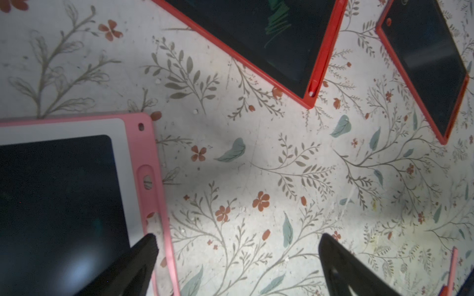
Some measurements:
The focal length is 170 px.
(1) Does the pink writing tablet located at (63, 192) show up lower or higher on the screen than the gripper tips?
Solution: higher
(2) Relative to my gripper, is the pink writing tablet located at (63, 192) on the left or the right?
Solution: left
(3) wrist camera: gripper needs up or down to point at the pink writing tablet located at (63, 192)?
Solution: up
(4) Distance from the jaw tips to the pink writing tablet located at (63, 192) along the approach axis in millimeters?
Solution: around 12 mm
